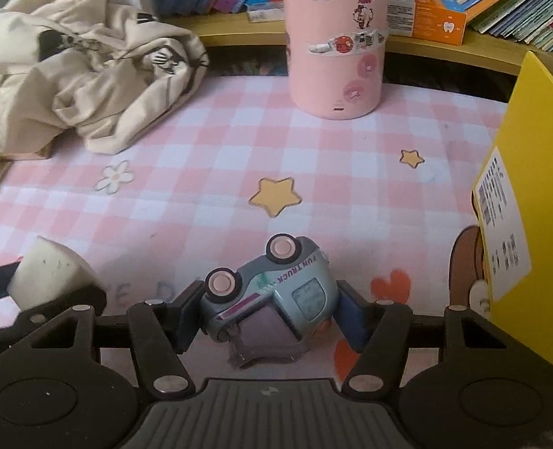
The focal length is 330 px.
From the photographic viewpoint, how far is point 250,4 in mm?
332

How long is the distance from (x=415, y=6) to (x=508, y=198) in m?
0.223

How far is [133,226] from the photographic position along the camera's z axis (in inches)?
9.05

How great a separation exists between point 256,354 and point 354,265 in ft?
0.331

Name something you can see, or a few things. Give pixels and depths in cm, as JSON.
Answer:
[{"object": "toy car", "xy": [274, 295], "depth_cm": 11.8}]

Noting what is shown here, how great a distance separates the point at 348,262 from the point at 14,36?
0.355 metres

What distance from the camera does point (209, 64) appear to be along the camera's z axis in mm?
344

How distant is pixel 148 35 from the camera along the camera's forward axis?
26.5 centimetres

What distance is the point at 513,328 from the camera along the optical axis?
13.8 centimetres

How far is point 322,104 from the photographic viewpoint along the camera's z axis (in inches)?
10.37

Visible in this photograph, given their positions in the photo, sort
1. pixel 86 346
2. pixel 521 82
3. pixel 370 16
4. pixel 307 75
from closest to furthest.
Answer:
pixel 86 346 → pixel 521 82 → pixel 370 16 → pixel 307 75

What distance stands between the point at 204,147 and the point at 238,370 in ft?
0.596

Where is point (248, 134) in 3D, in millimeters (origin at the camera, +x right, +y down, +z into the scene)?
(-23, -75, 273)

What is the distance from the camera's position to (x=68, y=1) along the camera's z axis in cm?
25.0

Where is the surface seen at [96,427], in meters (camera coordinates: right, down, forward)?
(-0.029, 0.034, 0.041)

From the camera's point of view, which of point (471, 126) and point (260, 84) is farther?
point (260, 84)

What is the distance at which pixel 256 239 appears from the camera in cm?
21.4

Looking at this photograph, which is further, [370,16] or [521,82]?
[370,16]
